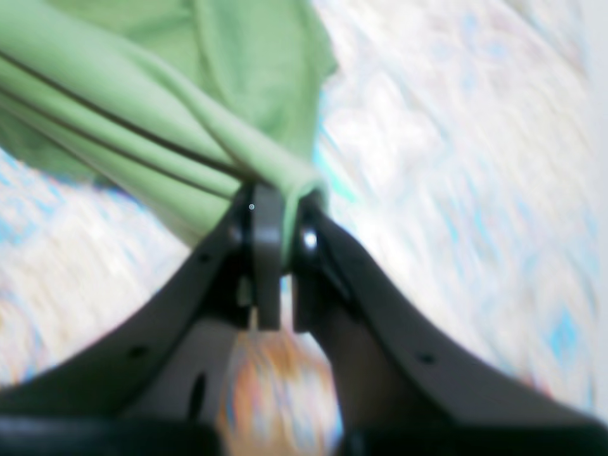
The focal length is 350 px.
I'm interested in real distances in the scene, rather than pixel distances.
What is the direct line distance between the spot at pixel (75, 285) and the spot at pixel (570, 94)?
Taking depth into account, the spot at pixel (75, 285) and the spot at pixel (570, 94) are 422 millimetres apart.

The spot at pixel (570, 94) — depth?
Relative to the camera, the spot at pixel (570, 94) sits at a depth of 278 millimetres.

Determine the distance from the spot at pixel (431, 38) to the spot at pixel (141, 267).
The estimated distance from the spot at pixel (141, 267) to the spot at pixel (431, 38) is 300 millimetres.

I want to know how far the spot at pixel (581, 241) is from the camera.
The spot at pixel (581, 241) appears at a camera distance of 264 millimetres.

